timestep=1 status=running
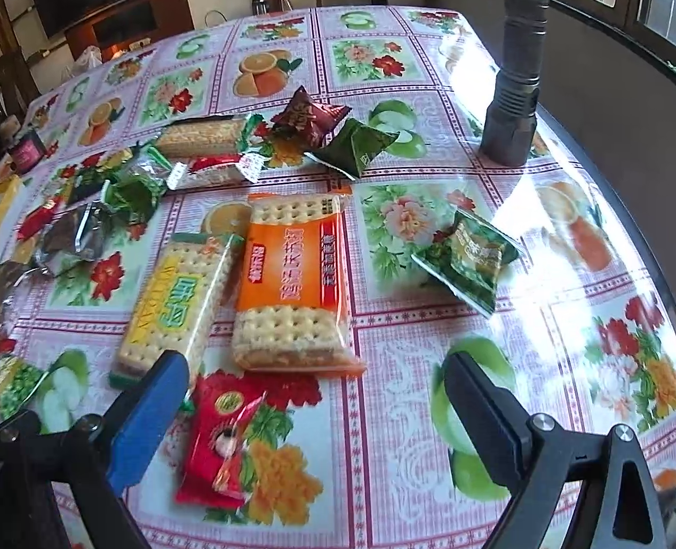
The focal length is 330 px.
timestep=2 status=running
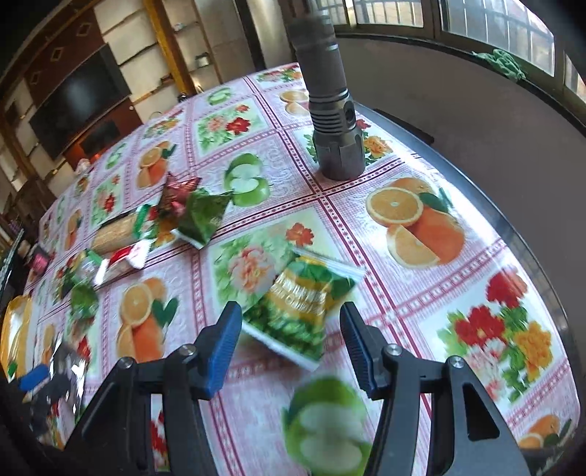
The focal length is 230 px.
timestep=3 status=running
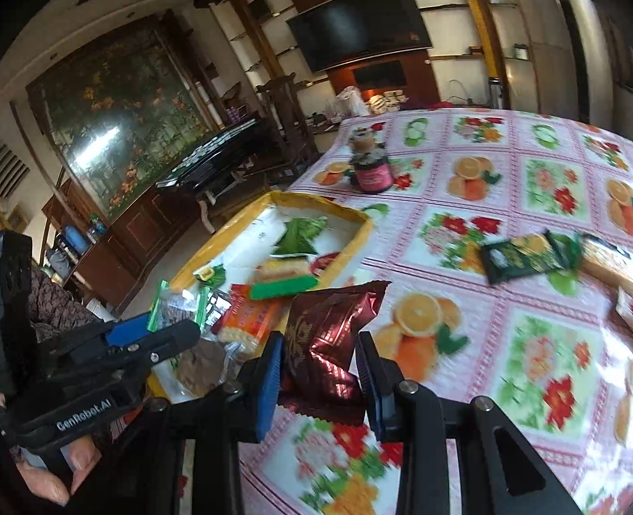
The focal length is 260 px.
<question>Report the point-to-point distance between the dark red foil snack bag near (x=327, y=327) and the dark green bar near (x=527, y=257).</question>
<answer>~215 mm.</answer>
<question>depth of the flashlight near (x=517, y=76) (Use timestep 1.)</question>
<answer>~187 mm.</answer>
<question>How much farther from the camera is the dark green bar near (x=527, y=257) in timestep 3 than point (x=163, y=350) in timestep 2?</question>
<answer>44 mm.</answer>
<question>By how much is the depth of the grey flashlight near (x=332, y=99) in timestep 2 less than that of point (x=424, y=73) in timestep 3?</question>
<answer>1502 mm.</answer>
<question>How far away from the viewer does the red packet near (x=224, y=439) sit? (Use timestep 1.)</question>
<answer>~126 mm.</answer>
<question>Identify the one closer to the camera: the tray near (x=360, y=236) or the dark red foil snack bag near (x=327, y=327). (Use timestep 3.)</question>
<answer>The dark red foil snack bag.</answer>
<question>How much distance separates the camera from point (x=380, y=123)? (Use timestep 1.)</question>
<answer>~281 mm.</answer>
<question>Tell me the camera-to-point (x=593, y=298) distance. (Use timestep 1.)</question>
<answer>~172 mm.</answer>
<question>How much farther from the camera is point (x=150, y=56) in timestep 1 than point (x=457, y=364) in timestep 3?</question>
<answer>204 mm.</answer>
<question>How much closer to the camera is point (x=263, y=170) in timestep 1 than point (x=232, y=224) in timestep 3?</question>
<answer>105 mm.</answer>
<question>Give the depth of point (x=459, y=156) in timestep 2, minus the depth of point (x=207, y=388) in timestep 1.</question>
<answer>490 mm.</answer>
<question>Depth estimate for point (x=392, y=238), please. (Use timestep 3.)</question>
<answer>~289 mm.</answer>
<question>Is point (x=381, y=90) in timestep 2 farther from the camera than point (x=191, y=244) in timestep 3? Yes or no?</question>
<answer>No.</answer>
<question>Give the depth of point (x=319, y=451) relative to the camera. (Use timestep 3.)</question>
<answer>~153 mm.</answer>
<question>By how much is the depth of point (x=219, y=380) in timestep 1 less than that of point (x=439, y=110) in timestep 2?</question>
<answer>468 mm.</answer>
